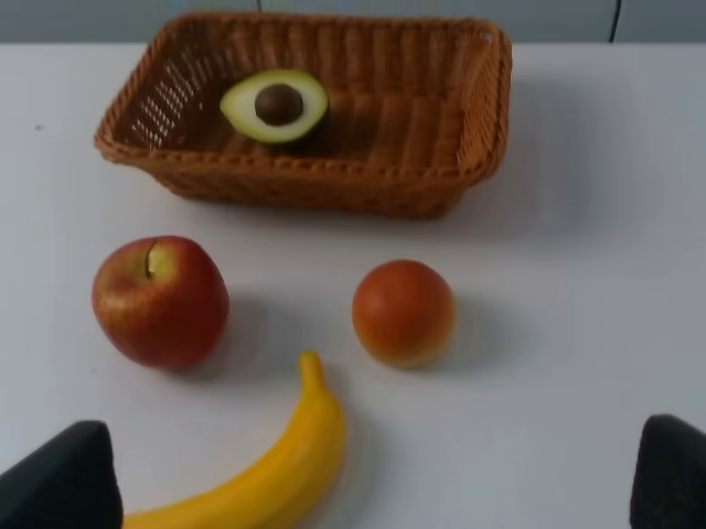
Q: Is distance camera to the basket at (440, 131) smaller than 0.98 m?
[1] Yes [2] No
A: 1
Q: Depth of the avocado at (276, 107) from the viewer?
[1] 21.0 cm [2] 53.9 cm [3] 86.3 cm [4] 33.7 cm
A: 2
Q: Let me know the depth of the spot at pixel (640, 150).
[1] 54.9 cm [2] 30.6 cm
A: 1
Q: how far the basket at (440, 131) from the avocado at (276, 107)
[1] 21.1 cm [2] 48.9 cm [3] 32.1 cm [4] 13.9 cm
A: 4
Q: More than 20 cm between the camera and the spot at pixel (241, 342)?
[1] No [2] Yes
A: 2
